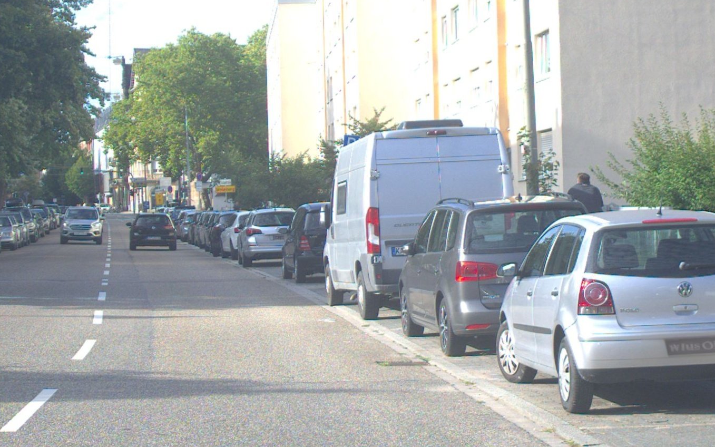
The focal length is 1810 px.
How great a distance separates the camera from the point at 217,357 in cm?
1872

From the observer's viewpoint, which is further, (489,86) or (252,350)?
(489,86)

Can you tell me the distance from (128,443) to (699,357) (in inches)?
159

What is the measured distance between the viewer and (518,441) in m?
12.0

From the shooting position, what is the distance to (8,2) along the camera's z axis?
55.7 m

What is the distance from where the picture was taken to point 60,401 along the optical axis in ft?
46.5

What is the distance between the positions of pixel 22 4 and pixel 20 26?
8.99ft

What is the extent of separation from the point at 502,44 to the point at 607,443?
5067 centimetres

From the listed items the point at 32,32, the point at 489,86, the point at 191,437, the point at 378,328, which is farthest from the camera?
the point at 489,86

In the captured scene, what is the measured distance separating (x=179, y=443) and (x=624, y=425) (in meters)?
3.22

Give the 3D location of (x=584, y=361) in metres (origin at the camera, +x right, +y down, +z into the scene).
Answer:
(1.62, 0.98, 12.95)

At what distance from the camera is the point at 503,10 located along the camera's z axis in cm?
6235

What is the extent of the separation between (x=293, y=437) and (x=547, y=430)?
1.84m

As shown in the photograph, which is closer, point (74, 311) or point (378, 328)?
point (378, 328)

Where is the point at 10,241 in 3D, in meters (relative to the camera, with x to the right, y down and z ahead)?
(-11.15, 0.56, 57.65)

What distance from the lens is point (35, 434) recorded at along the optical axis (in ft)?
40.0

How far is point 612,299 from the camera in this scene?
13.0 m

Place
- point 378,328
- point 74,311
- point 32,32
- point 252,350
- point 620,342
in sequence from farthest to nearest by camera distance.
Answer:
point 32,32, point 74,311, point 378,328, point 252,350, point 620,342

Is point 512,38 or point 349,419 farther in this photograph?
point 512,38

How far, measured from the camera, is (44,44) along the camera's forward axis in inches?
2131

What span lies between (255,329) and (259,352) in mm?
3500

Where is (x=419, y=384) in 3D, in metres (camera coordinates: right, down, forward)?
(0.55, 1.41, 15.95)

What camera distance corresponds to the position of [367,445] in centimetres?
1192
